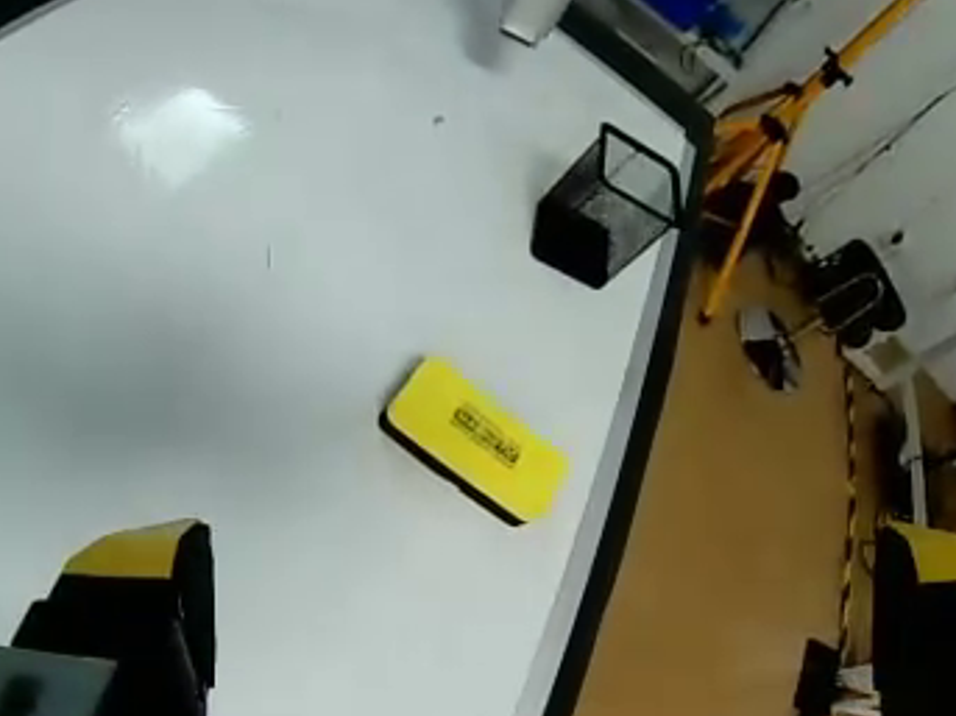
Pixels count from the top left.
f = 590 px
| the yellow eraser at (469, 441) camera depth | 32.6 cm |
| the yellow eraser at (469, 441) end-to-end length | 11.4 cm |
